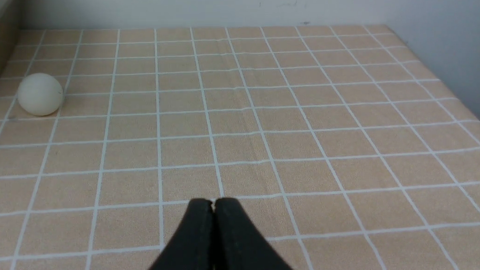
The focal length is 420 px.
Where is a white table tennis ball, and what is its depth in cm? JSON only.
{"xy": [40, 88], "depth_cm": 39.1}
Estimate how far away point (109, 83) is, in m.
0.460
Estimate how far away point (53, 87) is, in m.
0.400
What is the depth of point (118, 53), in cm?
51.3
